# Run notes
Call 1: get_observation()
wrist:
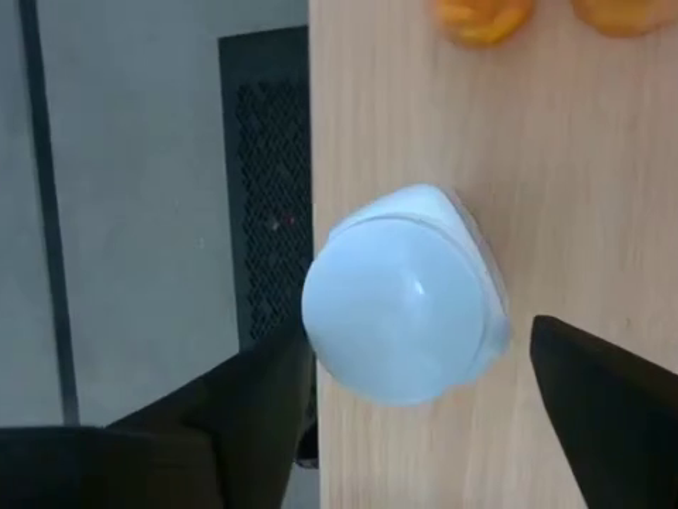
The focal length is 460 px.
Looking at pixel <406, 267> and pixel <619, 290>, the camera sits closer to pixel <406, 267>.
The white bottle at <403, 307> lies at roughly 9.1 centimetres from the camera.
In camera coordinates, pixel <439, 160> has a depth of 16.5 centimetres.
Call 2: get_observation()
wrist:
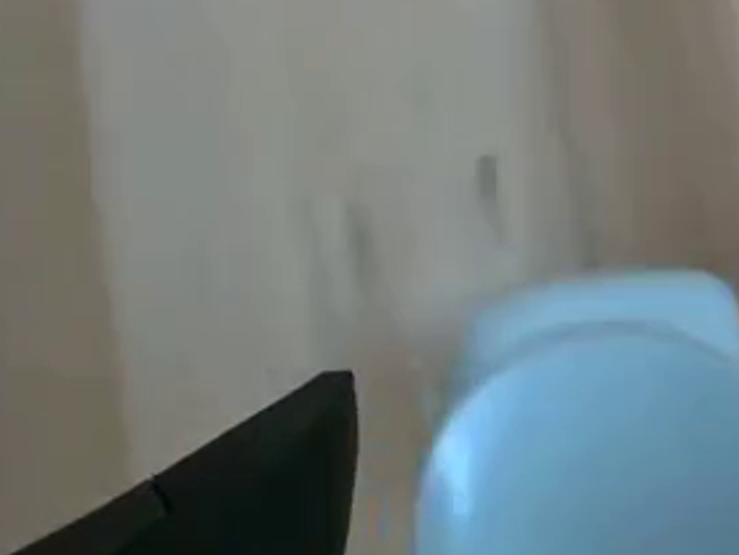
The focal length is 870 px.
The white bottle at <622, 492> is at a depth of 7.5 centimetres.
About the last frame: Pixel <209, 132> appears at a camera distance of 18.1 centimetres.
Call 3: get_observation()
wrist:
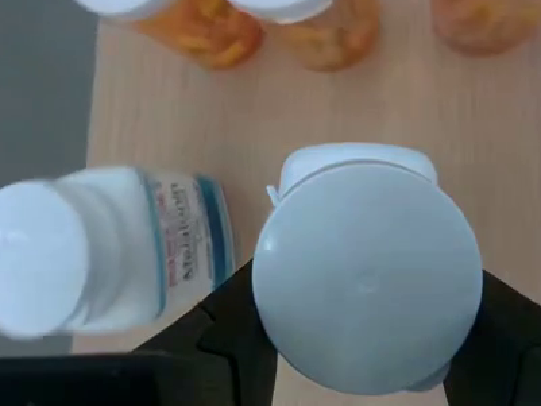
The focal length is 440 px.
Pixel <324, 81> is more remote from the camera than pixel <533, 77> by 2.7 centimetres.
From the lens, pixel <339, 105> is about 17.3 centimetres away.
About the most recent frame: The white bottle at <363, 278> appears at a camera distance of 7.1 centimetres.
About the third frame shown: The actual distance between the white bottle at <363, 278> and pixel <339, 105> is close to 11.5 centimetres.
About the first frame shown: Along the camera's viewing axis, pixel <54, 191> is 142.4 centimetres out.
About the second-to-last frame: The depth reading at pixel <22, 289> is 19.2 centimetres.
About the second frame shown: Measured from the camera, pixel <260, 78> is 17.9 centimetres away.
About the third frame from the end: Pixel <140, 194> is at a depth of 130.5 centimetres.
